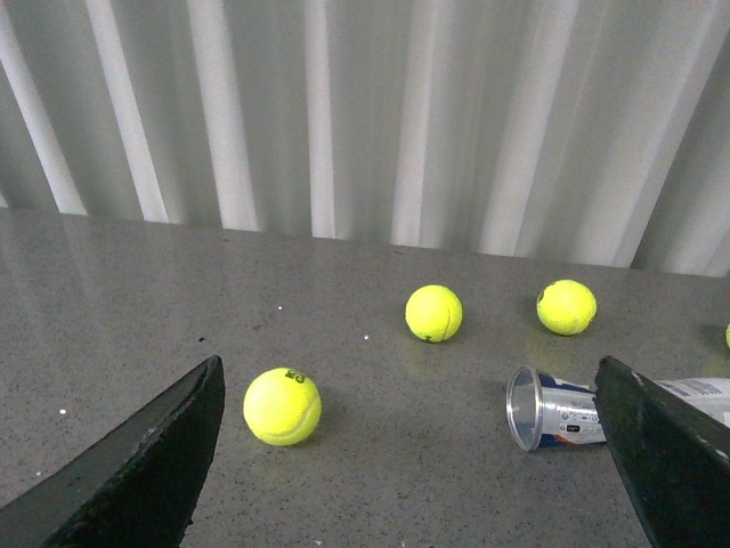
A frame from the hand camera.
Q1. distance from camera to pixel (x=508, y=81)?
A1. ~24.5 inches

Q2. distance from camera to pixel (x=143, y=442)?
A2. ~2.8 inches

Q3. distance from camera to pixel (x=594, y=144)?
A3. ~26.0 inches

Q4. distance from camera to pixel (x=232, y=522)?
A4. ~13.7 inches

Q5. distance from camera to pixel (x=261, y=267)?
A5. ~26.5 inches

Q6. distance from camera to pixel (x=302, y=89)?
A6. ~25.6 inches

